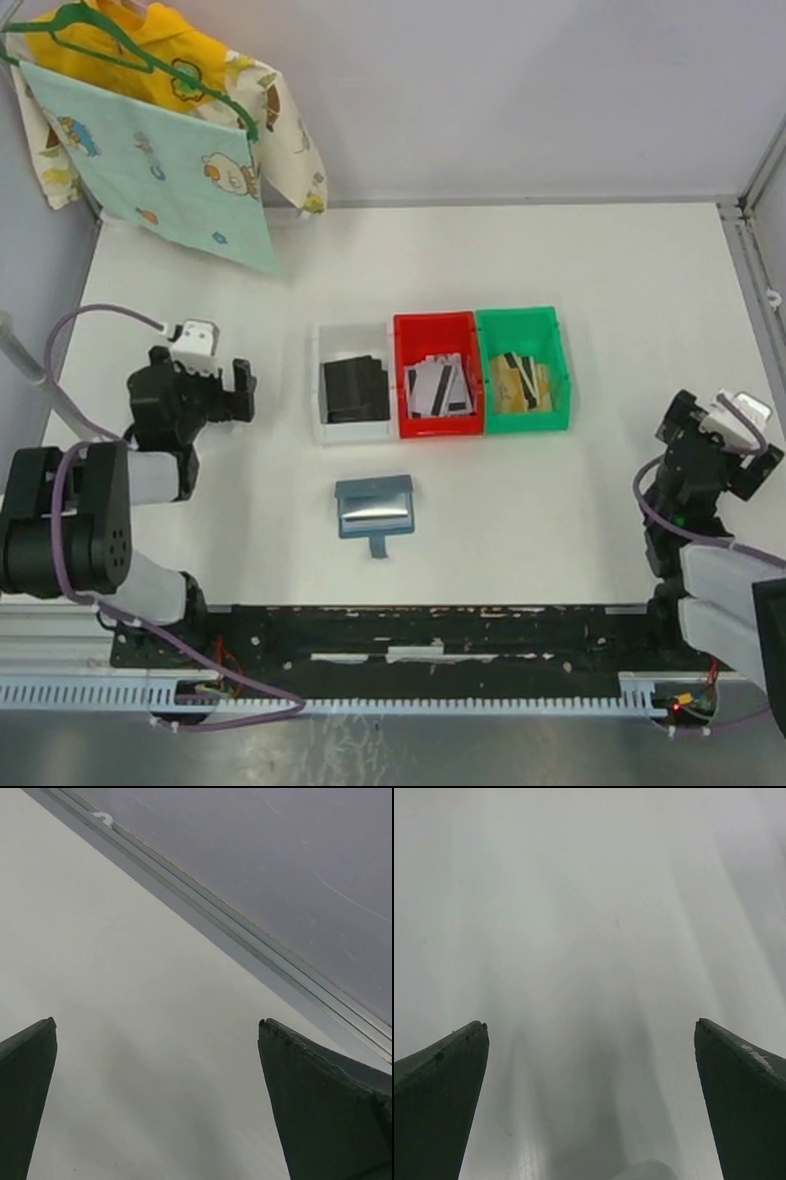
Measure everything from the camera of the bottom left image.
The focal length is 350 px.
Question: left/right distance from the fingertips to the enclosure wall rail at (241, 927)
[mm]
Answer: 77 right

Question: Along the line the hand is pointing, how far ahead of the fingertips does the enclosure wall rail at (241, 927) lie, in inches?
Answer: 6.5

